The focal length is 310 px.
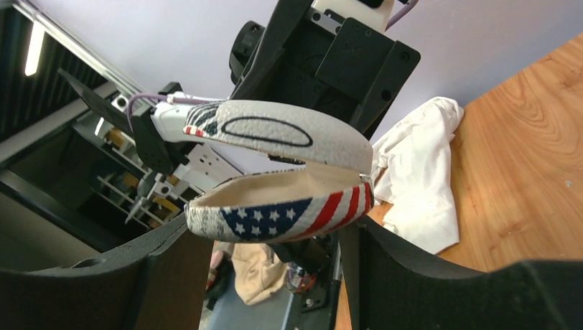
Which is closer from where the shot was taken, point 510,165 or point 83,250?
point 510,165

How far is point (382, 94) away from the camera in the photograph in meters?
0.213

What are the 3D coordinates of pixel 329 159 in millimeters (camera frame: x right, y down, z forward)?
(12, -2, 95)

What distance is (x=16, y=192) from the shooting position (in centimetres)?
362.3

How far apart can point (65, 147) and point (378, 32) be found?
5.225 meters

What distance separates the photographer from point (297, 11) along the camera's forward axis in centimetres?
21.1

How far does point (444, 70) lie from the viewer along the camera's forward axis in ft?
2.083

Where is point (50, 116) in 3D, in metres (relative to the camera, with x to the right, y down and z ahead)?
(-3.047, -0.613, 3.857)

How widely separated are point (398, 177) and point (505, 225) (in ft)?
0.717

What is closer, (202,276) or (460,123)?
(202,276)

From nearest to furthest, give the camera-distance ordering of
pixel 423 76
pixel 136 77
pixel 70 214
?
pixel 423 76, pixel 136 77, pixel 70 214

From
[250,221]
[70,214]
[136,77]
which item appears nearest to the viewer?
[250,221]

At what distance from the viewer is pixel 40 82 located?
3.310 meters

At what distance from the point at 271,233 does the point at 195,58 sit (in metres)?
0.776

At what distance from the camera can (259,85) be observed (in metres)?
0.190

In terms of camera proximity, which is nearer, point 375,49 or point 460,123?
point 375,49

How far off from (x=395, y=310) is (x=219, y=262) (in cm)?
97.2

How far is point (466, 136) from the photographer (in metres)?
0.550

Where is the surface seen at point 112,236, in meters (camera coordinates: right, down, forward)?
(-2.389, 0.953, 4.084)

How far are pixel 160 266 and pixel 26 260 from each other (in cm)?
478.7

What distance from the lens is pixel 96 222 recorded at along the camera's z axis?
442.9cm

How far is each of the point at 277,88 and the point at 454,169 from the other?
0.409 metres

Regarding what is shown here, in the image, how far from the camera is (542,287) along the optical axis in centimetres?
3.2
